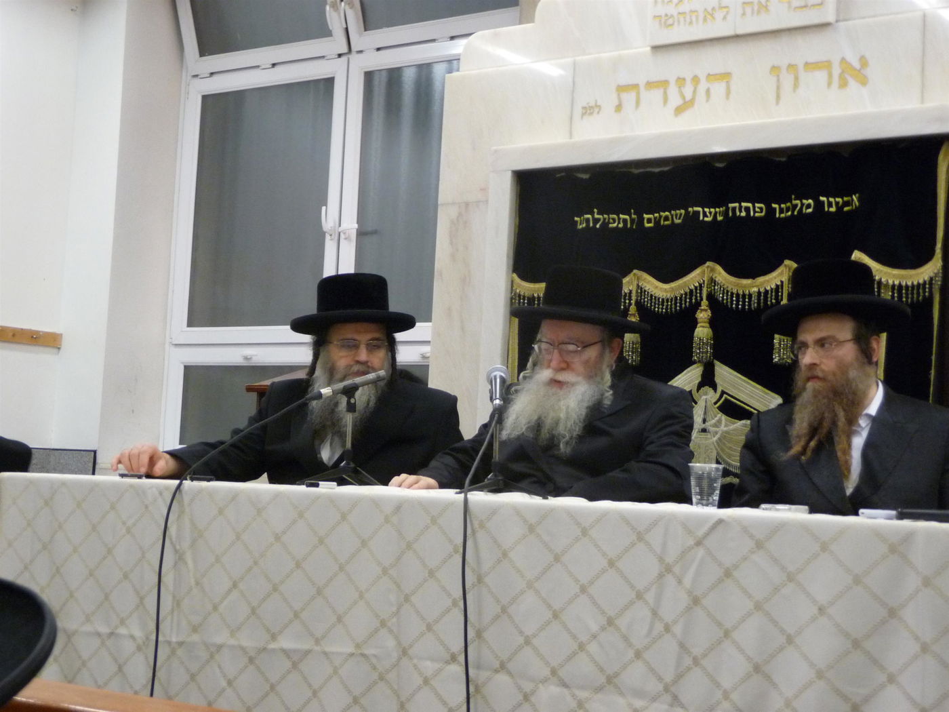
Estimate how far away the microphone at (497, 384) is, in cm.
353.0
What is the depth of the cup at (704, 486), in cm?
331.0
